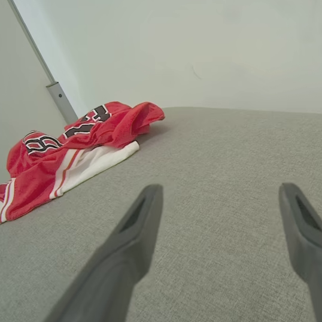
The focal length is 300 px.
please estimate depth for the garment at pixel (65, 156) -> 41.4 cm
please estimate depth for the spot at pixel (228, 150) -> 33.5 cm
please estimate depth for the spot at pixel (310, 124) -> 33.8 cm
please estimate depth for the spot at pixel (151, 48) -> 76.4 cm
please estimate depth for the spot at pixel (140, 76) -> 85.3 cm
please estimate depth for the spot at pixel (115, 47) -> 86.4 cm
